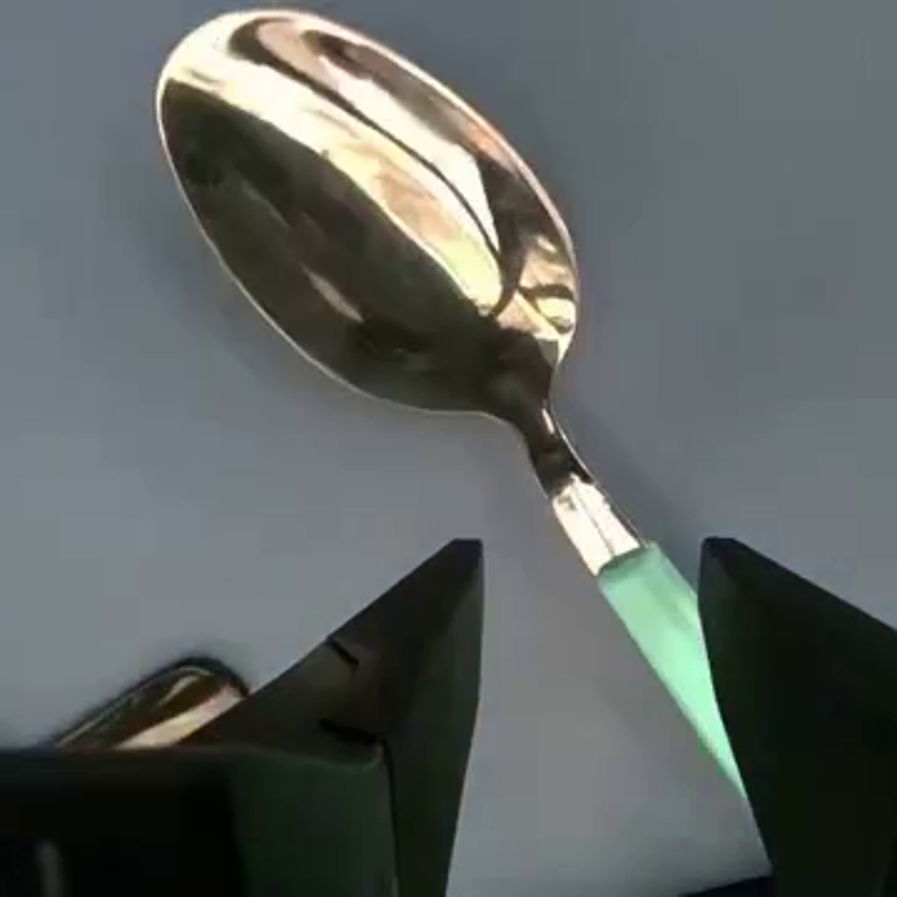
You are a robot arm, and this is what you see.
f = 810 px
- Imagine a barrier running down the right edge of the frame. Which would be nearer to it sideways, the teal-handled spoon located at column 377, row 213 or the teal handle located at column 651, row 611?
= the teal handle
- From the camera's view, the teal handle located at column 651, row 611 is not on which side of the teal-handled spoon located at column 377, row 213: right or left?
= left
